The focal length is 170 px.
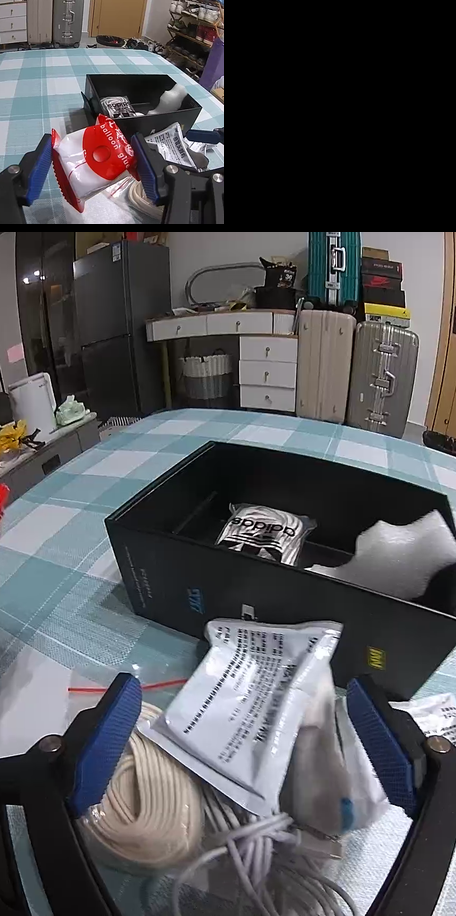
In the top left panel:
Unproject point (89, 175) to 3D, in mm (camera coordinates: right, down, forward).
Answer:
(-13, 41, 99)

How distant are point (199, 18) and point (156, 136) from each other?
1548 millimetres

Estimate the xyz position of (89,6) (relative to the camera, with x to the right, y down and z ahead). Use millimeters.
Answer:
(-296, -1502, 1994)

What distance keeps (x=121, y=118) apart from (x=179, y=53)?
5.750 feet

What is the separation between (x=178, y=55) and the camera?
5.627 feet

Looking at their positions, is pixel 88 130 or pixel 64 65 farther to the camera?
pixel 64 65

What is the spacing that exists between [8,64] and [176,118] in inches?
18.72

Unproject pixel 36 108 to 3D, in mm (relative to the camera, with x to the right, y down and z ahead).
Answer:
(-145, -6, 295)

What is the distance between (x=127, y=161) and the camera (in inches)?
4.08

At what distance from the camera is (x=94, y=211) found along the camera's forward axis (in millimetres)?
173

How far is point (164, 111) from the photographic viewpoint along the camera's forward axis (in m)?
0.28

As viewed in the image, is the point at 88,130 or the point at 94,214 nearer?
the point at 88,130

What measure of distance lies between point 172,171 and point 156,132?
0.17m

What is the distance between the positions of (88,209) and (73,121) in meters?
0.16

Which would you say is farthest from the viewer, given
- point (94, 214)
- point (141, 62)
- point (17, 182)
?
point (141, 62)

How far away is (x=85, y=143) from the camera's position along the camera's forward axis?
11.1 centimetres

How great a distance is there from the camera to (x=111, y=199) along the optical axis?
188 mm

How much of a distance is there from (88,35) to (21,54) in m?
2.06

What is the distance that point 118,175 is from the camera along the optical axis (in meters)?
0.10

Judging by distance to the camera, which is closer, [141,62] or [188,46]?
[141,62]

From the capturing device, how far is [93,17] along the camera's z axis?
213.1cm

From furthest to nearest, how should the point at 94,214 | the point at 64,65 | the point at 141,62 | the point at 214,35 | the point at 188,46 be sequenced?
the point at 188,46 → the point at 214,35 → the point at 141,62 → the point at 64,65 → the point at 94,214

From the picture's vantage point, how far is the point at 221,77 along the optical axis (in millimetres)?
1273
